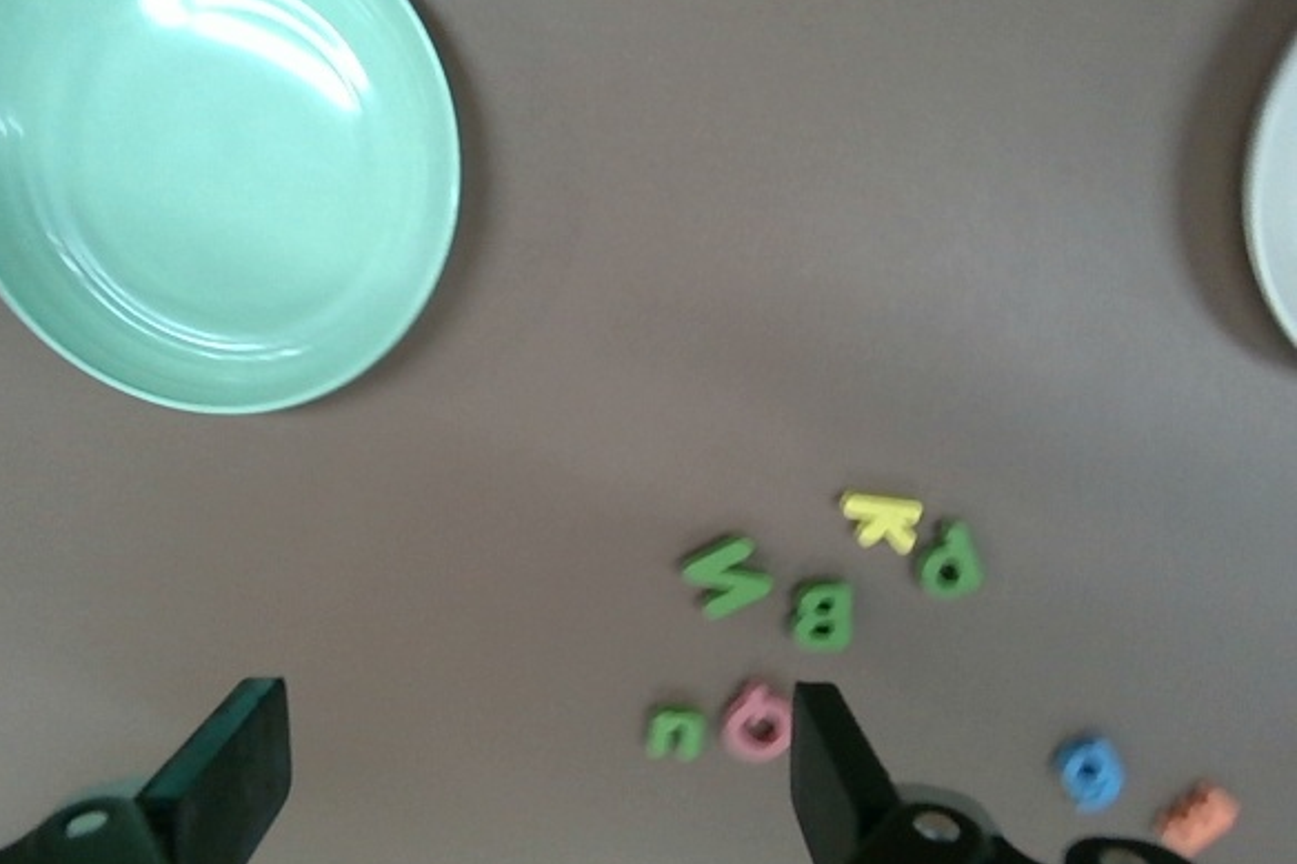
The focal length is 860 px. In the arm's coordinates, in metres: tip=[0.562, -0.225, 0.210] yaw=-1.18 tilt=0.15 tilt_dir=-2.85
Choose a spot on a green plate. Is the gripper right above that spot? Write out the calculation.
Green plate: pixel (194, 107)
Going straight down, the gripper lands at: (576, 433)
Gap right in the picture ≈ -0.147 m
Gap up in the picture ≈ 0.139 m
Picture right, in the arm's axes = (cos(yaw), sin(yaw)) = (cos(-1.18), sin(-1.18)) = (0.381, -0.925)
Picture up, in the arm's axes = (-sin(yaw), cos(yaw)) = (0.925, 0.381)
Move = gap right × picture right + gap up × picture up = -0.147 × (0.381, -0.925) + 0.139 × (0.925, 0.381) = (0.073, 0.189) m
New position = tip + move = (0.562, -0.225) + (0.073, 0.189) = (0.635, -0.036) m
Length of the move = √(0.073² + 0.189²) = 0.203 m
Lined up (within 0.02 m)? 0.203 ≥ 0.02, so no
